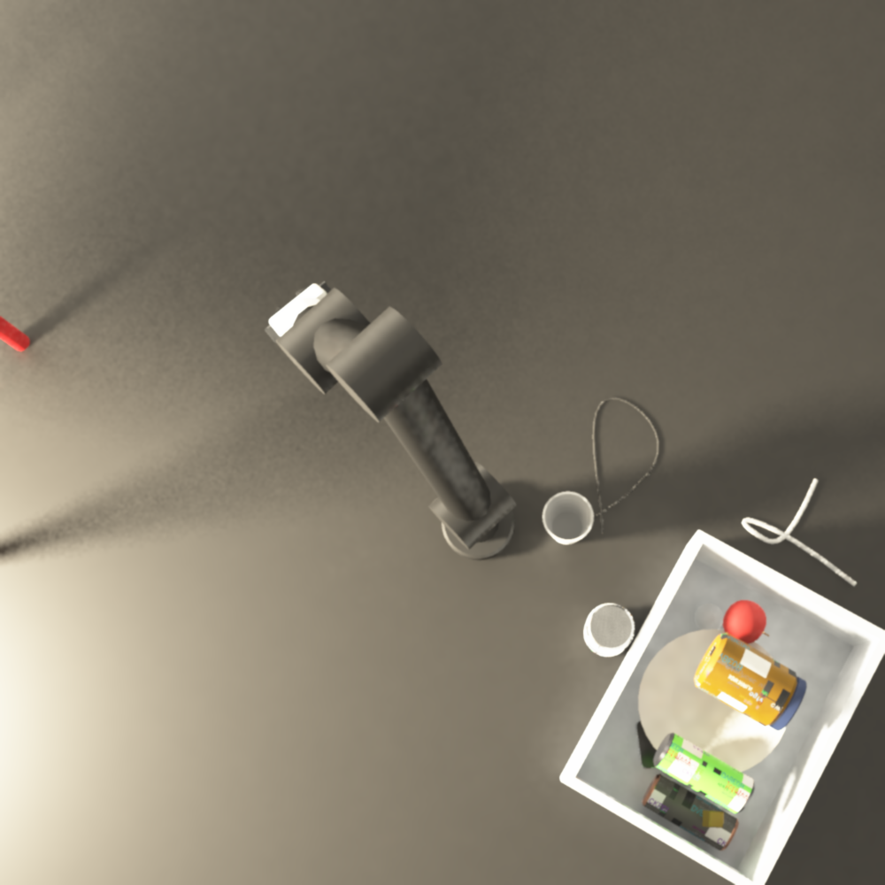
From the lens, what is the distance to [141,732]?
2.155 metres

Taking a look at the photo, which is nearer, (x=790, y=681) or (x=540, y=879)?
(x=790, y=681)

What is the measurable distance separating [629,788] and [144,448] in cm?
92.2

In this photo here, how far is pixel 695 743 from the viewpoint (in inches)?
78.76

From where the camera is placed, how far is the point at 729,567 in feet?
6.725

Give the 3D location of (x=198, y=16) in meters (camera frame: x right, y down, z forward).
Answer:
(-0.415, -0.726, 2.391)

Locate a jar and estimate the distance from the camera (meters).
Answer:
(609, 629), 1.999 meters

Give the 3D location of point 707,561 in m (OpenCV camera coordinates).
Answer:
(0.397, 0.178, 2.102)

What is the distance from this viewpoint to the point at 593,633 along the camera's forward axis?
6.562 feet

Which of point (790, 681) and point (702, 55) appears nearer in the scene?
point (790, 681)

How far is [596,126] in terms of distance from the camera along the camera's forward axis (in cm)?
229.8

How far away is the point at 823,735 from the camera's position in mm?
1956

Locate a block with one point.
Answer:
[712,819]

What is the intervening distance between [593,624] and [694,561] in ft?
0.762

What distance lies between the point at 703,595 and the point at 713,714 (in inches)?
7.80

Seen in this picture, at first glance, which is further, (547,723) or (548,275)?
(548,275)

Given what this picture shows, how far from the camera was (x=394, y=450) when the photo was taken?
221.4cm

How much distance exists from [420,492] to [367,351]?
749 mm

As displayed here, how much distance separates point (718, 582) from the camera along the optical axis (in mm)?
2133
